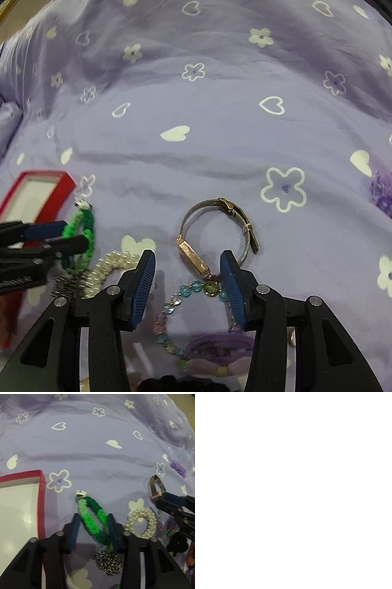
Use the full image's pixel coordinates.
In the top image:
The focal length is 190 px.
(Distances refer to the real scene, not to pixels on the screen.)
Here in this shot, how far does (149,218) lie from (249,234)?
0.300 feet

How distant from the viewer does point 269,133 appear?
0.657 feet

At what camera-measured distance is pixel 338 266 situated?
10.9 cm

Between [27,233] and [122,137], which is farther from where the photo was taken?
[122,137]

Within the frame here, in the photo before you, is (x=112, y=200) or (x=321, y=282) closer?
(x=321, y=282)

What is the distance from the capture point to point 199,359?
0.081m

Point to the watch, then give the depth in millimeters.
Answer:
[212, 238], 145 millimeters

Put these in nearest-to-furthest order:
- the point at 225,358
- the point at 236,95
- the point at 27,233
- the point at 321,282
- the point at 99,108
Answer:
the point at 225,358
the point at 321,282
the point at 27,233
the point at 236,95
the point at 99,108

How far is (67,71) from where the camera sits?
302 mm

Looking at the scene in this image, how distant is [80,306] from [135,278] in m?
0.031

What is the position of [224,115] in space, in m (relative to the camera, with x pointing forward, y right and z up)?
(0.226, 0.038, 0.105)

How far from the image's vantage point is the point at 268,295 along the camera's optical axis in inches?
2.79

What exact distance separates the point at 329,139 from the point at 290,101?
0.261 ft

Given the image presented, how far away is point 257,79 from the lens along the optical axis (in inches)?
9.64

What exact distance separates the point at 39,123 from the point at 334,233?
690 millimetres

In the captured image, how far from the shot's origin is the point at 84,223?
6.95 inches

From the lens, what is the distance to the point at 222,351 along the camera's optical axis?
84 millimetres

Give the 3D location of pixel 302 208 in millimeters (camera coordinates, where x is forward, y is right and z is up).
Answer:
(142, 93, -10)
